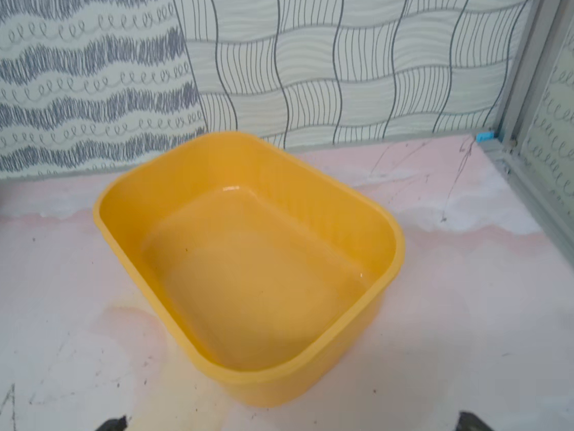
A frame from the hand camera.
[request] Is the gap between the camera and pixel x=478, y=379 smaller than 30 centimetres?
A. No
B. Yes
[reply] B
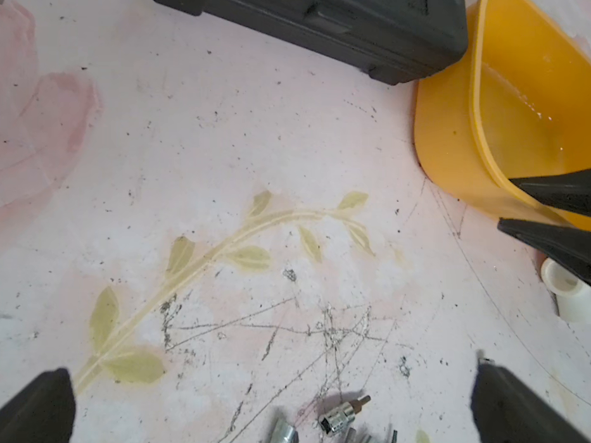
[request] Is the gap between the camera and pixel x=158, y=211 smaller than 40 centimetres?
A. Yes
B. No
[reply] A
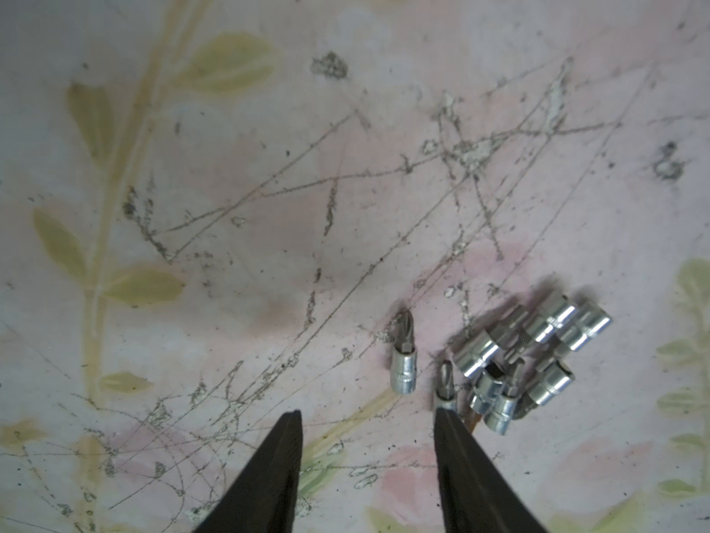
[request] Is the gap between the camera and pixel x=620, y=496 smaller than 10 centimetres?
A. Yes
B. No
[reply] B
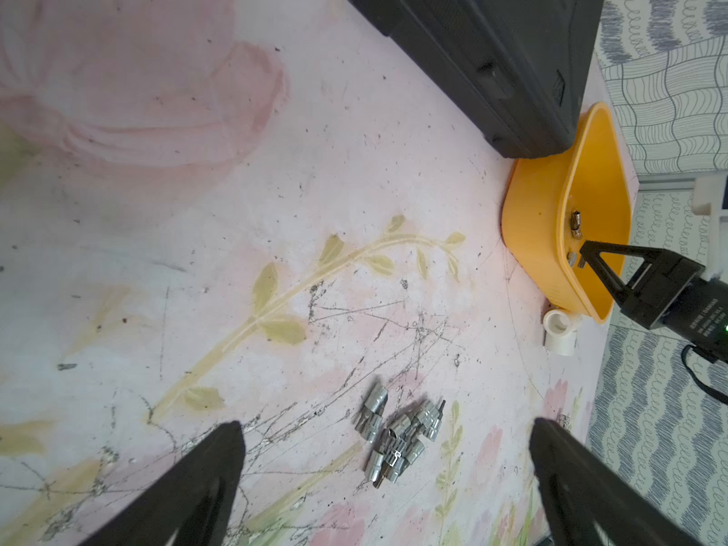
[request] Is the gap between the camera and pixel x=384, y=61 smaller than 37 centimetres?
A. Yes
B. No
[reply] A
